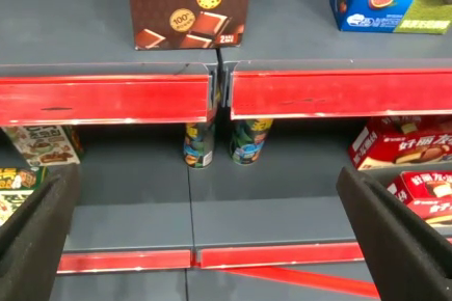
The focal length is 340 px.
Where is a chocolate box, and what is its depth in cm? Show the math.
Position in the image: (175, 24)
Opposite edges: (133, 24), (244, 24)
Size in pixels = 244 - 133 = 111 px
Real size ≈ 8.9 cm
Distance = focal length * real size / size in pixels = 340 * 8.9 / 111 = 27.3 cm
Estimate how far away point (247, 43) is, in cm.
29.0
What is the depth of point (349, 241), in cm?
61.1
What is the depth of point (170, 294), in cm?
91.2
